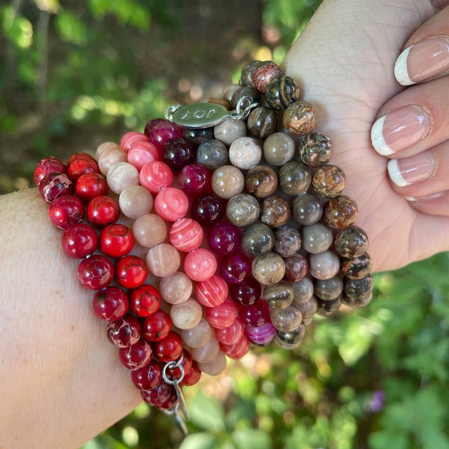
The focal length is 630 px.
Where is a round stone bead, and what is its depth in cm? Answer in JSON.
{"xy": [79, 240], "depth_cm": 13.1}
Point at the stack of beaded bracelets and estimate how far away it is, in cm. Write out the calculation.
Location: (224, 219)
Edges: (94, 310), (331, 149)
Size in the image = sqrt((331 - 94)^2 + (310 - 149)^2) = 287 px
True size: about 6.5 cm
Depth = focal length * true size / size in the image = 630 * 6.5 / 287 = 14.3 cm
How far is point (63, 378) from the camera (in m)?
0.134
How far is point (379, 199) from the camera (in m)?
0.158
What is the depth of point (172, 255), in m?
0.138
